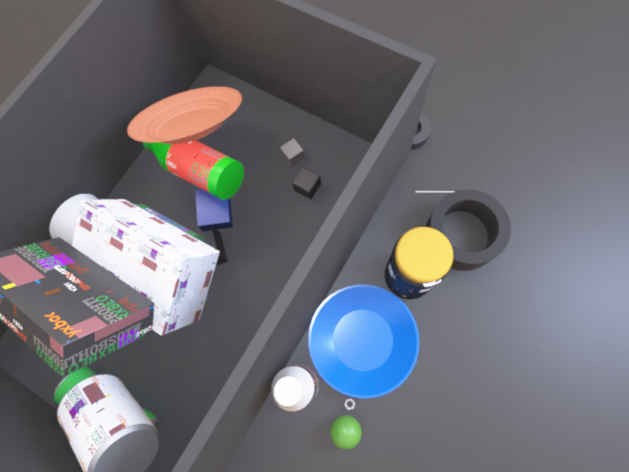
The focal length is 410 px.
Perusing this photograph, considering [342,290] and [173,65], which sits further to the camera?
[173,65]

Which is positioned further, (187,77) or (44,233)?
(187,77)

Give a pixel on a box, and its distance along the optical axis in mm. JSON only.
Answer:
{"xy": [148, 258], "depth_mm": 444}

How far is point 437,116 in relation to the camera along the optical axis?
2.184ft

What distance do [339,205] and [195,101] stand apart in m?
0.329

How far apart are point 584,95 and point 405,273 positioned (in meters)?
0.470

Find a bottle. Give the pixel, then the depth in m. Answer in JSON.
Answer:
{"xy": [294, 387], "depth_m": 0.450}

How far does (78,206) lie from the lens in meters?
0.583

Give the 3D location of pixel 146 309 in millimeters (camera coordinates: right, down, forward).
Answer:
(-172, 75, 422)

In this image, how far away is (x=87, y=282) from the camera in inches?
17.12

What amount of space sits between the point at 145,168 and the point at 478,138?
0.542 m

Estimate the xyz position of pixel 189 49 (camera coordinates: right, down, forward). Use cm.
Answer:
(-20.2, -30.2, 67.2)

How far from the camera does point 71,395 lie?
0.470 meters

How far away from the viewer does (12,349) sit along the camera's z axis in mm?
613

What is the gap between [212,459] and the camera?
1.384 feet

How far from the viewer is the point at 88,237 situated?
0.483 meters

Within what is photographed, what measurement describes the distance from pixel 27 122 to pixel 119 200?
0.133m

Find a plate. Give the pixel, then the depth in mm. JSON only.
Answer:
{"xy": [364, 341], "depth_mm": 572}

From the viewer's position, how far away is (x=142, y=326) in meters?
0.428

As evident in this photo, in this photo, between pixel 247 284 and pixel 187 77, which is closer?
pixel 247 284
